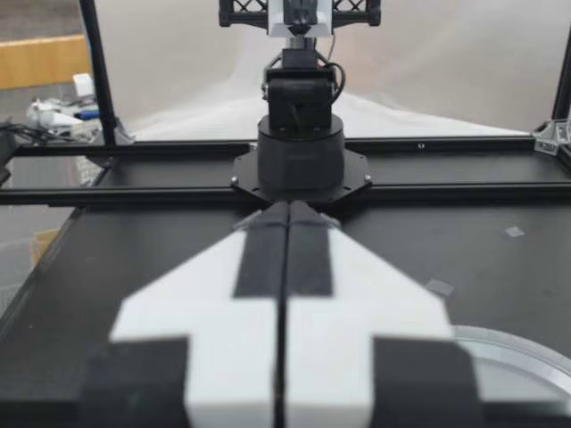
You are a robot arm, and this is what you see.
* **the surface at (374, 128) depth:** 1.00 m
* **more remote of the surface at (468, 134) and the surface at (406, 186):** The surface at (468, 134)
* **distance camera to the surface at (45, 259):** 0.71 m
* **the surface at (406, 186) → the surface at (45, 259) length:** 0.50 m
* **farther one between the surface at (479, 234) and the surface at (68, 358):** The surface at (479, 234)
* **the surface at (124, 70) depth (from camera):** 0.95 m
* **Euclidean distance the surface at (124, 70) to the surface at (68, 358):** 0.56 m
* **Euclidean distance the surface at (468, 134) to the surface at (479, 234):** 0.31 m
